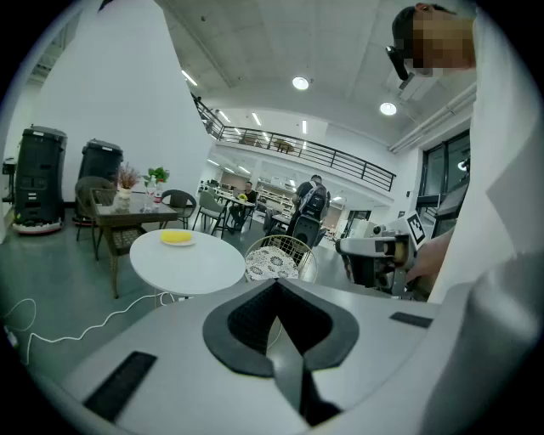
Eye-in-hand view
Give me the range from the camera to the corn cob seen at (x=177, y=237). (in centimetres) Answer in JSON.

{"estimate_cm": 52.2}

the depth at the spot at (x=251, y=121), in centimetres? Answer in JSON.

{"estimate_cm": 521.3}

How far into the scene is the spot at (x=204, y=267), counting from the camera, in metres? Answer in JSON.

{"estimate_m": 0.453}

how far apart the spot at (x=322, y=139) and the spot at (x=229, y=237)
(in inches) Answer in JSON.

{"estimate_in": 219.9}

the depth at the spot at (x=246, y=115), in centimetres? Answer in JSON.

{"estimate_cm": 506.0}

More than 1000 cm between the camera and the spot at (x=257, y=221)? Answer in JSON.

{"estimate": false}

